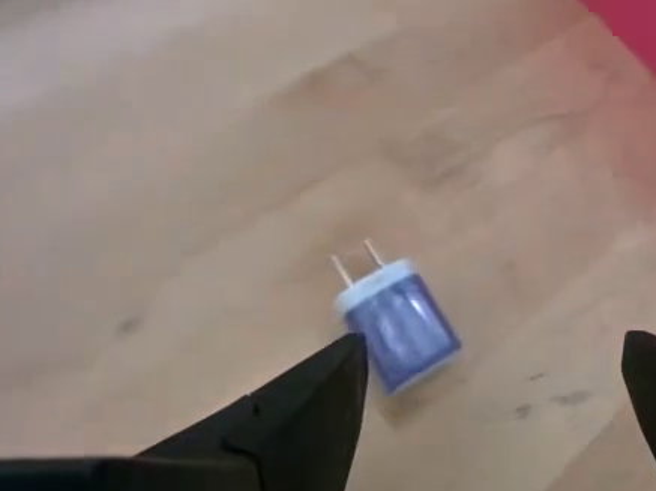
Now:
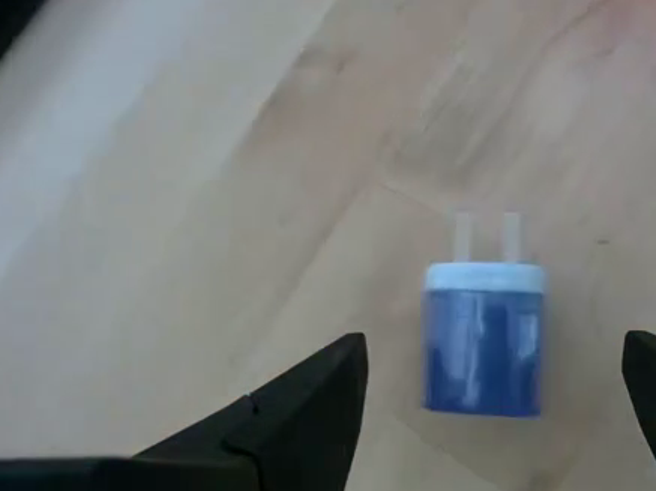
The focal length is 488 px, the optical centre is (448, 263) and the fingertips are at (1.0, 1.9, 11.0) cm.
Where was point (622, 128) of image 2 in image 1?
[548, 198]
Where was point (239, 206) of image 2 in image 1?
[255, 138]
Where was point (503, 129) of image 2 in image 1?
[471, 164]
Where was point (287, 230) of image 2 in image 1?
[289, 172]
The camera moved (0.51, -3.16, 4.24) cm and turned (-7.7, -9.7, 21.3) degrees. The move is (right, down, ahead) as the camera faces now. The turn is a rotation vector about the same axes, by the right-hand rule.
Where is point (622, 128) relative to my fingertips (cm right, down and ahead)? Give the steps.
Same point in image 1: (548, 198)
Lens distortion: small
Corrected for the turn = (548, 198) rotated by (7.7, 9.7, -21.3) degrees = (595, 75)
Parallax in y = 75 - 128 = -53 px
Pixels from centre = 75 - 263 = -188 px
Depth = (focal length × move down - pixels from centre × move ahead) / parallax = (488 × (-3.16) - (-188) × 4.24) / (-53) = (-1542.08 - (-797.12)) / (-53) = -744.96 / (-53) = 14.1 cm
Right of the camera = (x - centre x) × depth / focal length = (622 - 448) × 14.1 / 488 = 5.0 cm
Down from the camera = (y - centre y) × depth / focal length = (128 - 263) × 14.1 / 488 = -3.9 cm
Offset = (right, down, depth) - fingertips = (5.0, -3.9, 14.1) - (1.0, 1.9, 11.0) = (4.0, -5.8, 3.1) cm
Would the fingertips close on that exact spot? no
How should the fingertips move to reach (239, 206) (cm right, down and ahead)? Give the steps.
Same point in image 1: (255, 138)
Lens distortion: small
Corrected for the turn = (255, 138) rotated by (7.7, 9.7, -21.3) degrees = (296, 140)
Parallax in y = 140 - 206 = -66 px
Pixels from centre = 140 - 263 = -123 px
Depth = (focal length × move down - pixels from centre × move ahead) / parallax = (488 × (-3.16) - (-123) × 4.24) / (-66) = (-1542.08 - (-521.52)) / (-66) = -1020.56 / (-66) = 15.5 cm
Right of the camera = (x - centre x) × depth / focal length = (239 - 448) × 15.5 / 488 = -6.6 cm
Down from the camera = (y - centre y) × depth / focal length = (206 - 263) × 15.5 / 488 = -1.8 cm
Offset = (right, down, depth) - fingertips = (-6.6, -1.8, 15.5) - (1.0, 1.9, 11.0) = (-7.6, -3.7, 4.5) cm
Would the fingertips close on that exact spot? no
